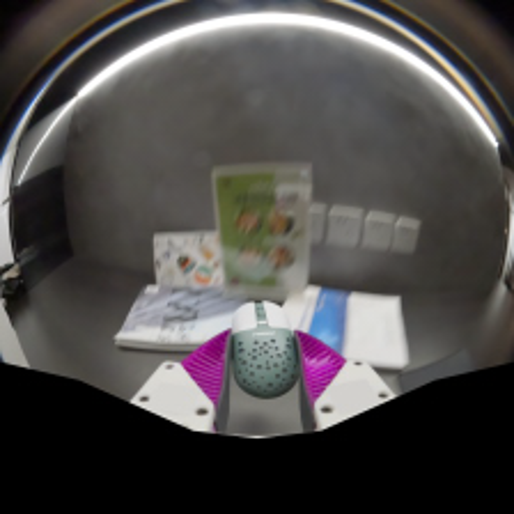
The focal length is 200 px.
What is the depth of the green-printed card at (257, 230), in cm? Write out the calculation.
Physical size ~ 20.4 cm
Endpoints: (219, 230), (308, 230)
Size in the image = 308 - 219 = 89 px
Depth = focal length * physical size / size in the image = 200 * 20.4 / 89 = 45.8 cm
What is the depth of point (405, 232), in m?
0.455
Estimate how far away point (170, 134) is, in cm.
45.3
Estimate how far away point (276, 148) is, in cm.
44.0
